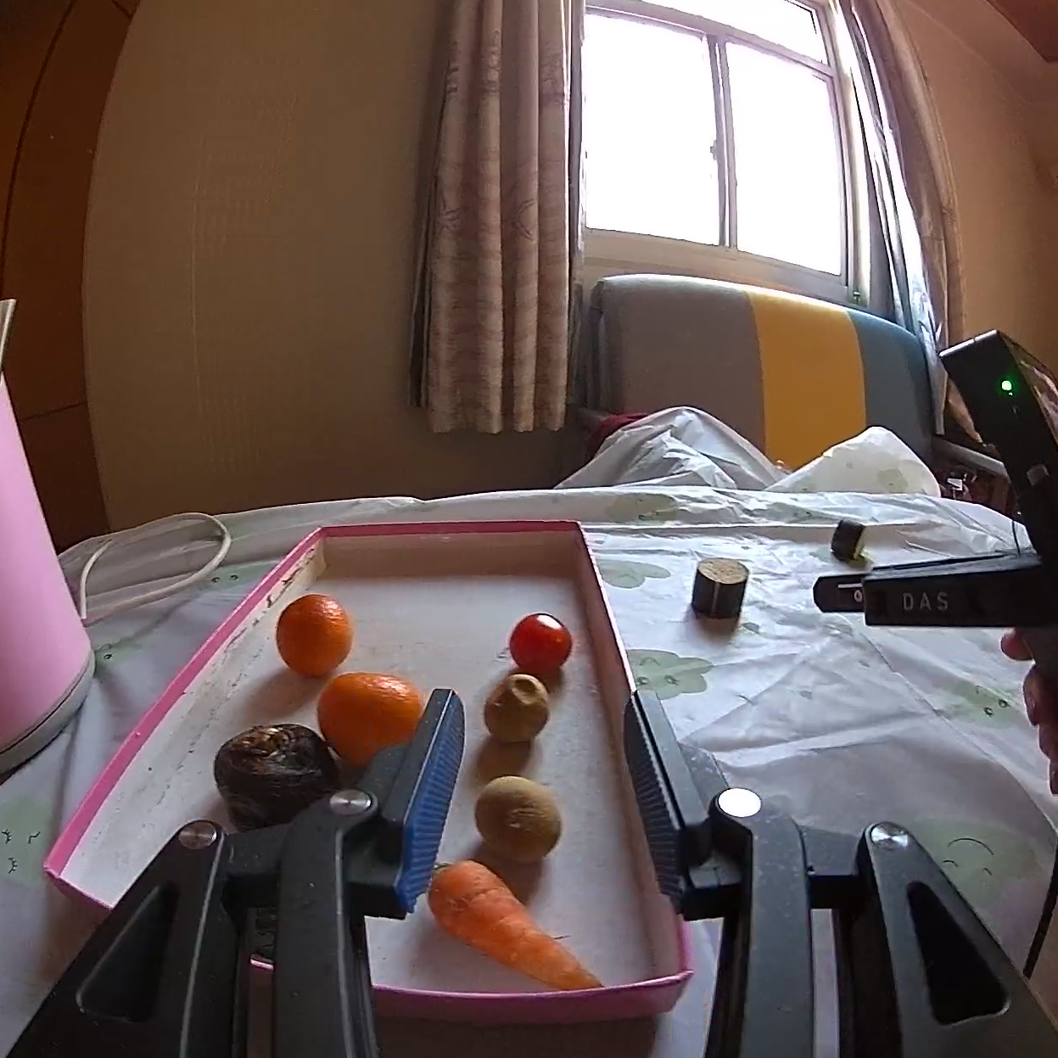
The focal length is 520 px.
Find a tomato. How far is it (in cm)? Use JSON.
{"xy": [542, 644], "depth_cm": 23.4}
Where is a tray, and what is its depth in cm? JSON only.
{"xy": [433, 598], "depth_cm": 31.2}
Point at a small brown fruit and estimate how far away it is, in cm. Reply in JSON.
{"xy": [518, 820], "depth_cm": 14.0}
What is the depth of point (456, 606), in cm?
30.5
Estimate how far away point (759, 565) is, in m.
0.384
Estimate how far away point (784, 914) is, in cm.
5.0
